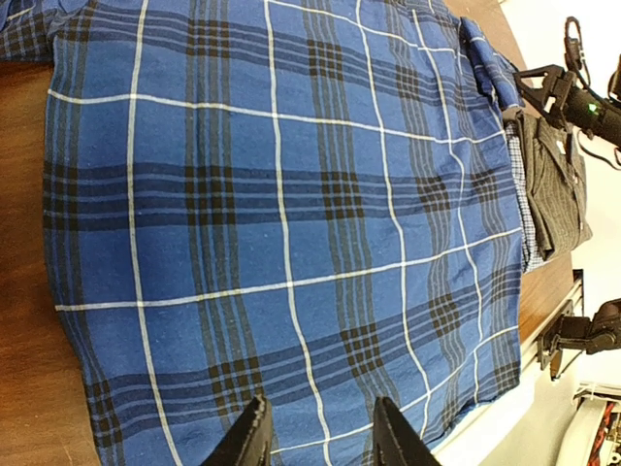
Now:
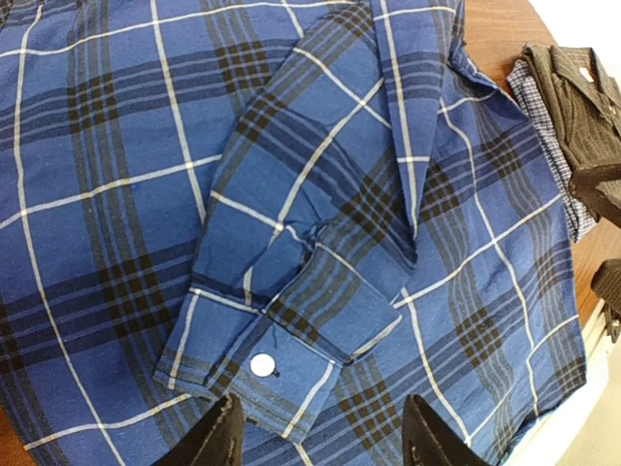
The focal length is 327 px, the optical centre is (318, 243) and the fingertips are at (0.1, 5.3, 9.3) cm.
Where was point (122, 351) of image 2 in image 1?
[188, 237]
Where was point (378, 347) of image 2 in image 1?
[376, 293]
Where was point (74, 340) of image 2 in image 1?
[150, 214]
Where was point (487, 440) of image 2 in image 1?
[439, 404]
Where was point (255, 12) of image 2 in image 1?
[339, 22]
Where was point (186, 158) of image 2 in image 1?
[273, 109]
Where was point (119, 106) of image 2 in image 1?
[231, 50]
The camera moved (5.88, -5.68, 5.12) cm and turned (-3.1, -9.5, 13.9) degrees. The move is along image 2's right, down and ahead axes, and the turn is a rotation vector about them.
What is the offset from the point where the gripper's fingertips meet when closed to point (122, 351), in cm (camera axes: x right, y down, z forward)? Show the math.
Match in image 1: (188, 237)
Lens distortion: too large to triangulate
Depth by eye ≈ 14.9 cm
Right of the camera ≈ -10.6 cm
Down from the camera ≈ 5.9 cm
From the fingertips = (right, down, depth) − fingertips = (-10.6, 5.9, 14.9) − (0.1, 5.3, 9.3) = (-10.7, 0.6, 5.6) cm
Between the fingers? no
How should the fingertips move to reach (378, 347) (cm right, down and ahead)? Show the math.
Match in image 1: (376, 293)
Lens distortion: small
Corrected for the turn = (376, 293) rotated by (3.1, 9.5, -13.9) degrees = (442, 254)
Shift in y = 254 − 347 = -93 px
Pixels from centre = 254 − 243 = 11 px
Depth = (focal length × move down − pixels from centre × move ahead) / shift = (327 × (-5.68) − 11 × 5.12) / (-93) = (-1857.36 − 56.32) / (-93) = -1913.68 / (-93) = 20.6 cm
Right of the camera ≈ 4.0 cm
Down from the camera ≈ 6.9 cm
From the fingertips = (right, down, depth) − fingertips = (4.0, 6.9, 20.6) − (0.1, 5.3, 9.3) = (3.9, 1.6, 11.3) cm
Between the fingers? no
